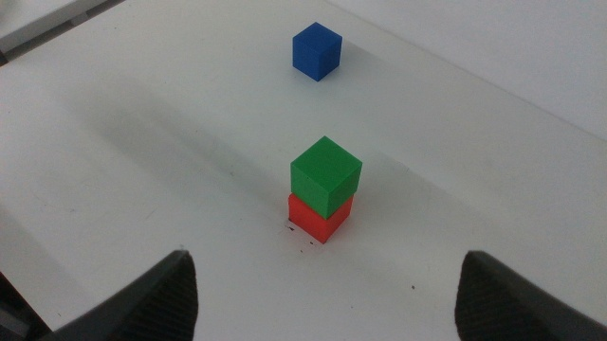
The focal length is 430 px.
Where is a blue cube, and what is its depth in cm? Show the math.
Location: (317, 42)
Edge pixels: (294, 36), (338, 64)
Apparent span = √((338 − 294)² + (64 − 36)²) = 52 px
True span ≈ 7.9 cm
Distance from the camera = focal length × true span ÷ apparent span = 430 × 7.9 ÷ 52 = 65.3 cm
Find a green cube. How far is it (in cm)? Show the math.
Location: (325, 169)
Edge pixels: (301, 199), (348, 152)
Apparent span = √((348 − 301)² + (199 − 152)²) = 66 px
True span ≈ 6.7 cm
Distance from the camera = focal length × true span ÷ apparent span = 430 × 6.7 ÷ 66 = 43.7 cm
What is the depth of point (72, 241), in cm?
46.0
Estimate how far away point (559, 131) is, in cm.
59.8
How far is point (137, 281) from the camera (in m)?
0.097
